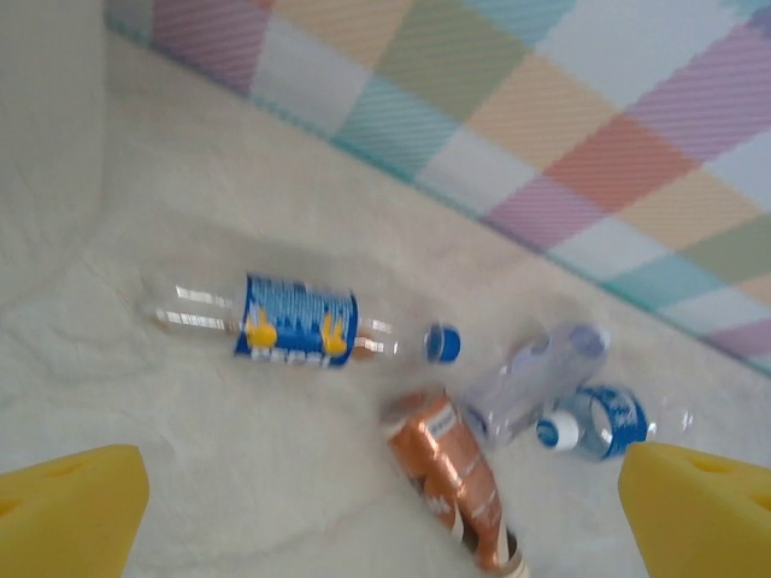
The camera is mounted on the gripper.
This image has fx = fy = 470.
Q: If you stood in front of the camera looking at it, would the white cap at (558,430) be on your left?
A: yes
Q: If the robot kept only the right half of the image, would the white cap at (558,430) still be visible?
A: yes
